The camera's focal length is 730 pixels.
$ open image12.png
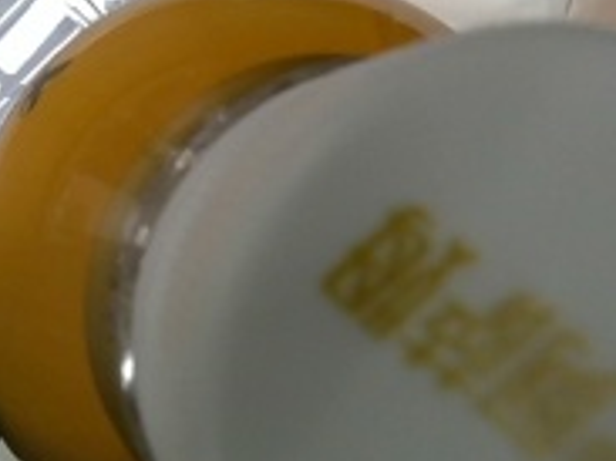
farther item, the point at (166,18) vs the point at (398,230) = The point at (166,18)
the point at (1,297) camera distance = 81 mm
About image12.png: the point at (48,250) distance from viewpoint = 80 mm
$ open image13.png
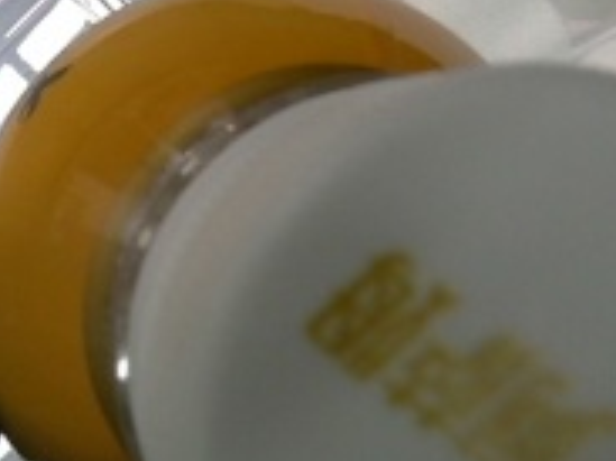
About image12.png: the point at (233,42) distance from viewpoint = 85 mm
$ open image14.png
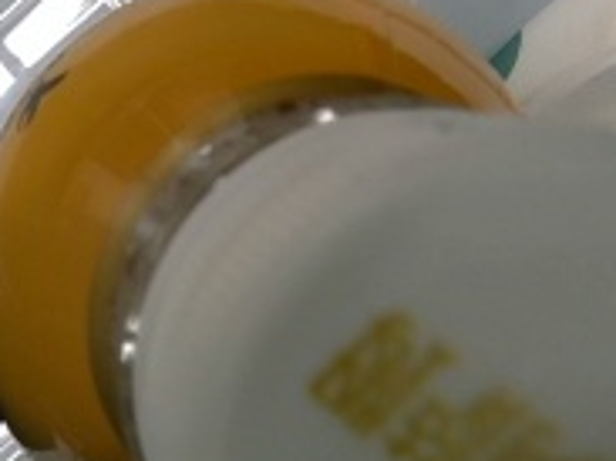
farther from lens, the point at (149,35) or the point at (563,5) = The point at (563,5)
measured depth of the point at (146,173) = 77 mm
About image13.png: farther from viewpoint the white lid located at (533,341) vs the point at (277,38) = The point at (277,38)
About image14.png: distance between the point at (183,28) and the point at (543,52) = 110 mm
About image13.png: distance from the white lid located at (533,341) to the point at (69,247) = 51 mm
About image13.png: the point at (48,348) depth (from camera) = 81 mm
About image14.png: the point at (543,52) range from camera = 170 mm
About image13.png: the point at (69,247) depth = 81 mm
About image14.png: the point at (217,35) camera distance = 82 mm
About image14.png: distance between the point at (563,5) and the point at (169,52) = 123 mm
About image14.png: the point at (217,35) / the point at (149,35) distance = 8 mm
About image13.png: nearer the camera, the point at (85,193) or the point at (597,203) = The point at (597,203)
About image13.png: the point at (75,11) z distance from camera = 226 mm
